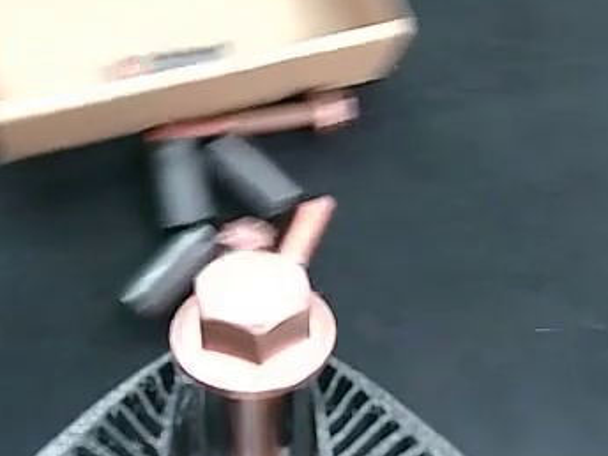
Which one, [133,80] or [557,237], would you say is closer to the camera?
[133,80]

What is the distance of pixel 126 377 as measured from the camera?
0.287 metres

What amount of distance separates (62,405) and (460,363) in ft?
0.497

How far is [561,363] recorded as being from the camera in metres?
0.329

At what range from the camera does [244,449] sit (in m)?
0.120

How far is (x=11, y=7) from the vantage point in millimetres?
315

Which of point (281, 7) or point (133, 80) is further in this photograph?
point (281, 7)

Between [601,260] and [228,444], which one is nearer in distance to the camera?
[228,444]

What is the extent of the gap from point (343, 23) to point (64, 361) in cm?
17.7

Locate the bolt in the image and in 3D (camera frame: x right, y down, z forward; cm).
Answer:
[251,326], at (-0.7, 1.3, 10.8)

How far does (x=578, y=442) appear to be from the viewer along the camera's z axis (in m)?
0.320

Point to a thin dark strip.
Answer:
[165, 62]

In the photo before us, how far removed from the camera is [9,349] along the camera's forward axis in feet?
0.921

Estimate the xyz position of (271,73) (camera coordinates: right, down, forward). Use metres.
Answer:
(-0.012, -0.055, 0.286)

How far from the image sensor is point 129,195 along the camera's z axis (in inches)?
12.09

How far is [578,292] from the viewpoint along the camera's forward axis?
1.118 ft

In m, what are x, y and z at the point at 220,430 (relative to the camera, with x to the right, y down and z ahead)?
(-0.012, 0.030, 0.119)

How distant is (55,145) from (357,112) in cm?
12.5

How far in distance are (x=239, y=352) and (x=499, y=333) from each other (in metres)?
0.234
